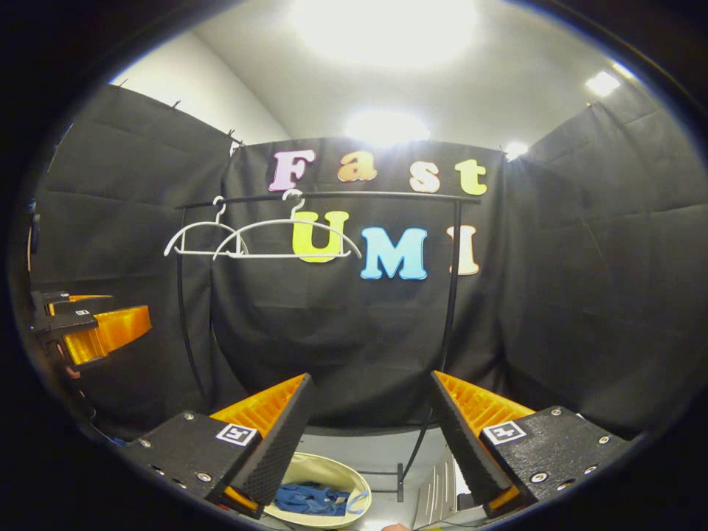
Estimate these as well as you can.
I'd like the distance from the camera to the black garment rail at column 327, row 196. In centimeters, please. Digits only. 56.2
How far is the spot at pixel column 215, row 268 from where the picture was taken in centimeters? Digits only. 119.6
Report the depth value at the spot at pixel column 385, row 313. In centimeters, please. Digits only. 112.9
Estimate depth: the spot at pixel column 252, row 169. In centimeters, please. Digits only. 129.9
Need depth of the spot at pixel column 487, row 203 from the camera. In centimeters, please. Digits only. 112.8
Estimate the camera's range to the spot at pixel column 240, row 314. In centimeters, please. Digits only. 116.3
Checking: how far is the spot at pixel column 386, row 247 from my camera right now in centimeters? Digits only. 119.2
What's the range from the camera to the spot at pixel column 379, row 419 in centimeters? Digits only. 102.7
